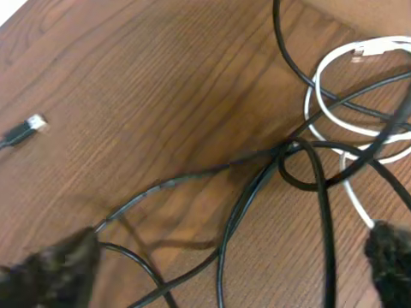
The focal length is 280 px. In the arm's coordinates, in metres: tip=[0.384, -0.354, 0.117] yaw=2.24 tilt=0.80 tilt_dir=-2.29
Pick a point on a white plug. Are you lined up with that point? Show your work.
White plug: pixel (365, 53)
Where the gripper would land if it went straight down: (257, 255)
Error right in the image ~ 0.102 m
Error up in the image ~ 0.166 m
Image right, in the arm's axes = (cos(yaw), sin(yaw)) = (cos(2.24), sin(2.24)) = (-0.620, 0.784)
Image up, in the arm's axes = (-sin(yaw), cos(yaw)) = (-0.784, -0.620)
Move = error right * image right + error up * image up = 0.102 * (-0.620, 0.784) + 0.166 * (-0.784, -0.620) = (-0.193, -0.023) m
Target = tip + move = (0.384, -0.354) + (-0.193, -0.023) = (0.191, -0.377) m
Length of the move = sqrt((-0.193)**2 + (-0.023)**2) = 0.194 m
Lined up (within 0.02 m)? 0.194 >= 0.02, so no
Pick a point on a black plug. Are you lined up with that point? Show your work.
Black plug: pixel (28, 128)
Where the gripper would land if it went straight down: (257, 255)
Error right in the image ~ -0.227 m
Error up in the image ~ 0.119 m
Image right, in the arm's axes = (cos(yaw), sin(yaw)) = (cos(2.24), sin(2.24)) = (-0.620, 0.784)
Image up, in the arm's axes = (-sin(yaw), cos(yaw)) = (-0.784, -0.620)
Move = error right * image right + error up * image up = -0.227 * (-0.620, 0.784) + 0.119 * (-0.784, -0.620) = (0.047, -0.252) m
Target = tip + move = (0.384, -0.354) + (0.047, -0.252) = (0.431, -0.606) m
Length of the move = sqrt(0.047**2 + (-0.252)**2) = 0.256 m
Lined up (within 0.02 m)? 0.256 >= 0.02, so no
